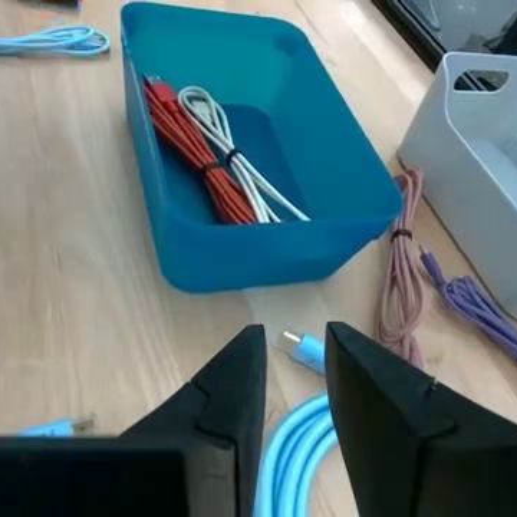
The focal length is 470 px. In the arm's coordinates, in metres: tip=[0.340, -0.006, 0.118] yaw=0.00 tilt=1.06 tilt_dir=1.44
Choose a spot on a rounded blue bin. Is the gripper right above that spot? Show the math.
Rounded blue bin: at (241, 55)
Spot straight below the gripper: (209, 476)
Offset right in the picture ≈ -0.001 m
Offset up in the picture ≈ 0.273 m
Picture right, in the arm's axes = (cos(yaw), sin(yaw)) = (cos(0.00), sin(0.00)) = (1.000, 0.000)
Picture up, in the arm's axes = (-sin(yaw), cos(yaw)) = (0.000, 1.000)
Move = offset right × picture right + offset up × picture up = -0.001 × (1.000, 0.000) + 0.273 × (0.000, 1.000) = (-0.001, 0.273) m
New position = tip + move = (0.340, -0.006) + (-0.001, 0.273) = (0.339, 0.267) m
Distance to move = √((-0.001)² + 0.273²) = 0.273 m
Lined up (within 0.02 m)? 0.273 ≥ 0.02, so no
